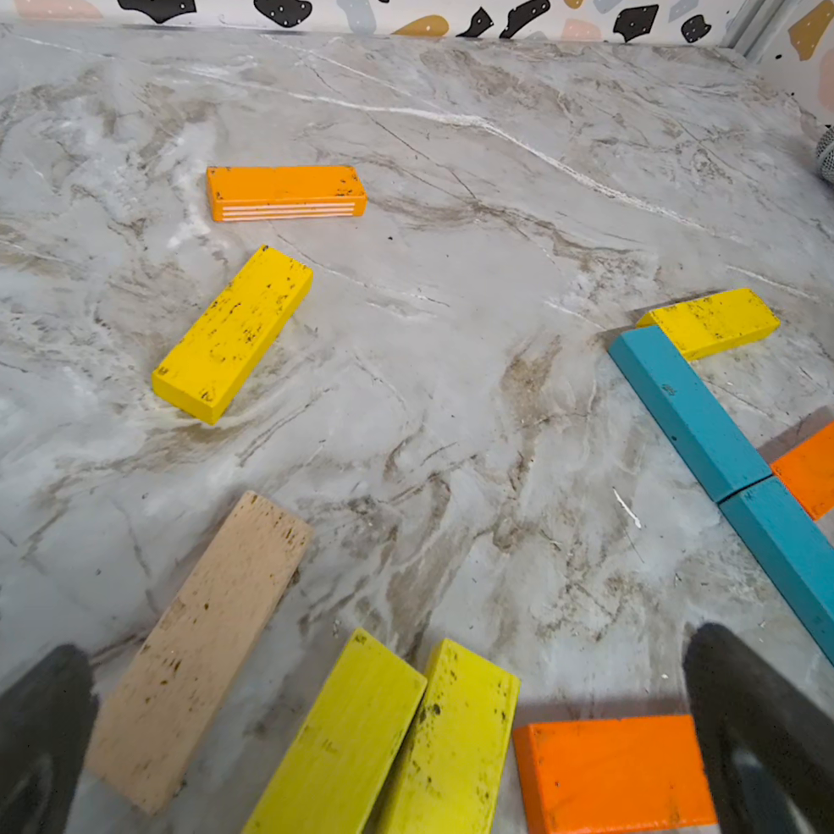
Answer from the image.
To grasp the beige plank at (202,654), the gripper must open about three centimetres.
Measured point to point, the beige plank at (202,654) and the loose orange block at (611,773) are fourteen centimetres apart.
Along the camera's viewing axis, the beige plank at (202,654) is eighteen centimetres out.
